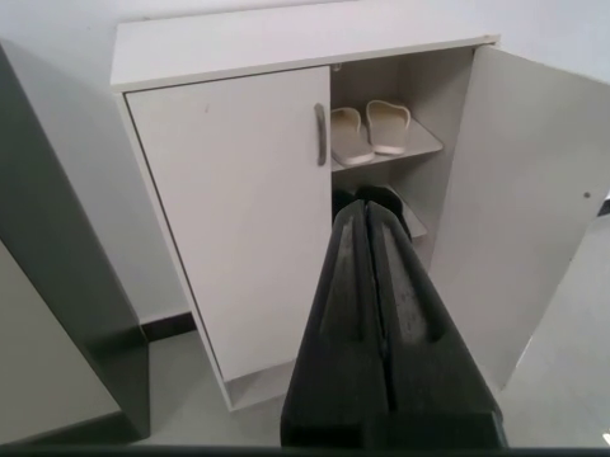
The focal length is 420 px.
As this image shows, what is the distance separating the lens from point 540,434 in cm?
96.7

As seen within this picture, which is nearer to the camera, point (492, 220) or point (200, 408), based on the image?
point (492, 220)

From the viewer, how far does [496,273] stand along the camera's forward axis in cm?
82.7

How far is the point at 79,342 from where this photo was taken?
0.755 metres

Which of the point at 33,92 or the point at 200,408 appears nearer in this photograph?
the point at 33,92

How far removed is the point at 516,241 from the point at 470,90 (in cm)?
29.4

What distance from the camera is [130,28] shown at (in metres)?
0.708

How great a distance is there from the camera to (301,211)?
2.418 ft

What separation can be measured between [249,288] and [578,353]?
962 millimetres

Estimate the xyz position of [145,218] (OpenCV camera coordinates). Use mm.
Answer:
(-361, -21, 969)

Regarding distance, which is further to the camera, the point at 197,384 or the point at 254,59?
the point at 197,384

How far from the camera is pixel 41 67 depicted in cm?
73.7

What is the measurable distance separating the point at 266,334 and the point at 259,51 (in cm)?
60.3

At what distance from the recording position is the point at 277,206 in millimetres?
717

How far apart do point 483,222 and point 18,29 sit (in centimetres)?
88.5

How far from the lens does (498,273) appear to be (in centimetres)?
82.1

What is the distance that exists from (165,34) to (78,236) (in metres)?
0.439

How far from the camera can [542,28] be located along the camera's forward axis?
38.08 inches

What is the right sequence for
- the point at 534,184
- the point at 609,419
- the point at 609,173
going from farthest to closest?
the point at 609,419 > the point at 534,184 > the point at 609,173

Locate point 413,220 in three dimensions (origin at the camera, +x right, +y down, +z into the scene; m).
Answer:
(0.261, -0.019, 0.973)

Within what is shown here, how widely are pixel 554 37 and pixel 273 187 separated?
2.778 ft

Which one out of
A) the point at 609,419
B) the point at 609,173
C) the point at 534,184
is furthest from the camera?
the point at 609,419

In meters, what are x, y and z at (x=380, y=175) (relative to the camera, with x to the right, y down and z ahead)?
(0.200, -0.137, 1.075)
